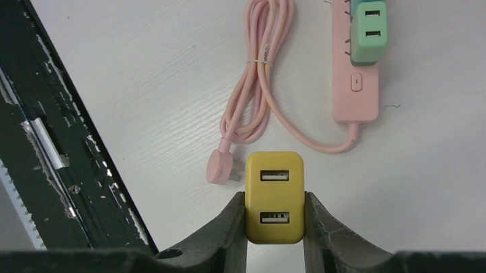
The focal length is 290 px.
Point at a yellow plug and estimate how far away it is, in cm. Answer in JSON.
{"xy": [275, 168], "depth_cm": 12.6}
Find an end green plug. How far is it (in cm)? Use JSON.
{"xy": [369, 27], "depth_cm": 24.6}
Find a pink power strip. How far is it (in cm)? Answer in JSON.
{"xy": [355, 79], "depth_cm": 28.9}
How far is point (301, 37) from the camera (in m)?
0.33
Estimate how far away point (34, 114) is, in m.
0.35
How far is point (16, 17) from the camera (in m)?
0.36
